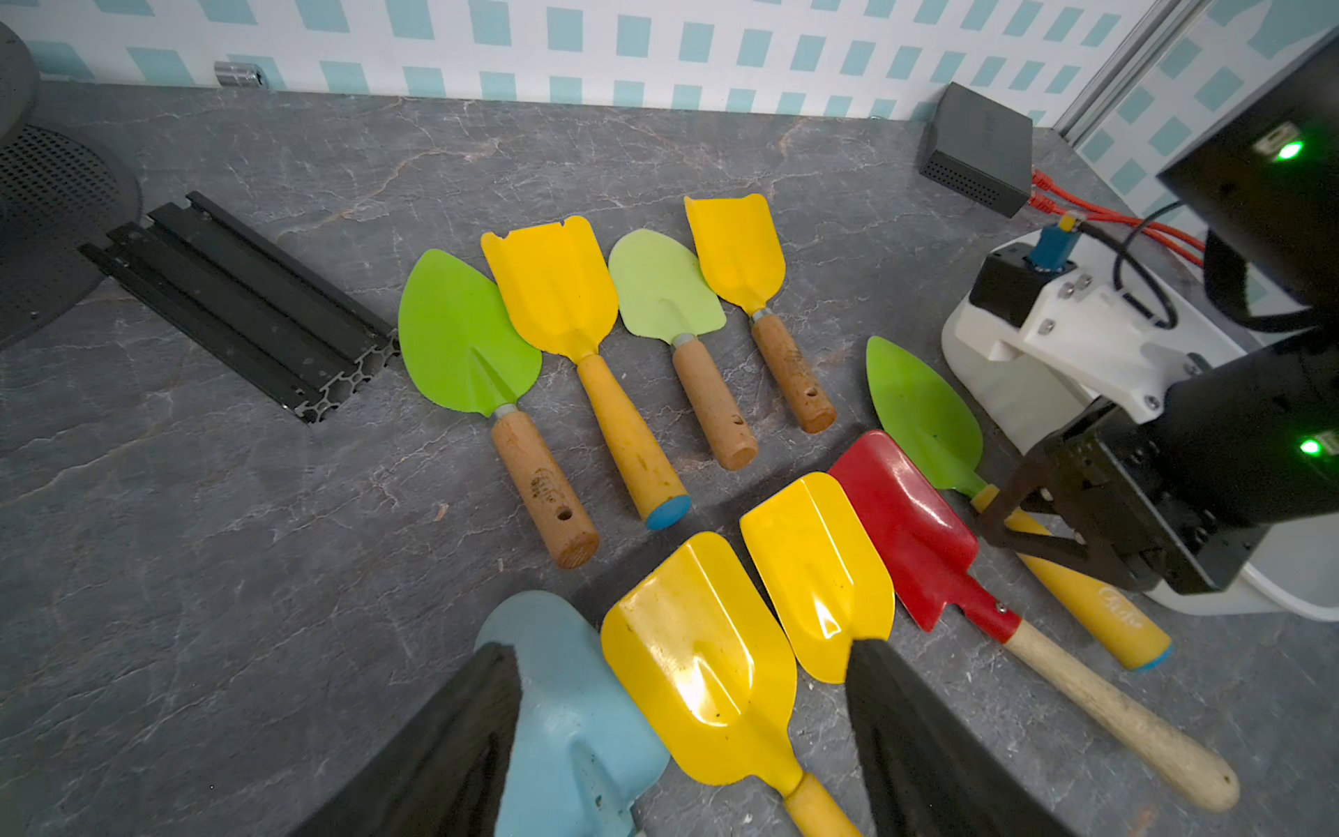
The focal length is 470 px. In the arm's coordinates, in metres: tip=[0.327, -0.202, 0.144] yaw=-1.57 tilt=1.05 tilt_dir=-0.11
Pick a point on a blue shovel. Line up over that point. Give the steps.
Blue shovel: pixel (565, 710)
Where the gripper would land: (621, 700)
Gap right in the picture ≈ -0.023 m
Gap up in the picture ≈ -0.004 m
Picture right, in the arm's axes = (cos(yaw), sin(yaw)) = (cos(-1.57), sin(-1.57)) = (0.001, -1.000)
Picture up, in the arm's axes = (-sin(yaw), cos(yaw)) = (1.000, 0.001)
Move = gap right * picture right + gap up * picture up = -0.023 * (0.001, -1.000) + (-0.004) * (1.000, 0.001) = (-0.004, 0.023) m
Target = tip + move = (0.327, -0.202) + (-0.004, 0.023) = (0.323, -0.179) m
Length of the move = sqrt((-0.004)^2 + 0.023^2) = 0.023 m
Lined up before moving (within 0.02 m)? 0.023 >= 0.02, so no
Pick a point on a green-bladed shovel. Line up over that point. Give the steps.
Green-bladed shovel: pixel (925, 413)
Where the gripper would land: (621, 700)
Gap right in the picture ≈ 0.196 m
Gap up in the picture ≈ 0.157 m
Picture right, in the arm's axes = (cos(yaw), sin(yaw)) = (cos(-1.57), sin(-1.57)) = (0.001, -1.000)
Picture up, in the arm's axes = (-sin(yaw), cos(yaw)) = (1.000, 0.001)
Move = gap right * picture right + gap up * picture up = 0.196 * (0.001, -1.000) + 0.157 * (1.000, 0.001) = (0.157, -0.196) m
Target = tip + move = (0.327, -0.202) + (0.157, -0.196) = (0.484, -0.398) m
Length of the move = sqrt(0.157^2 + (-0.196)^2) = 0.251 m
Lined up before moving (within 0.02 m)? 0.251 >= 0.02, so no
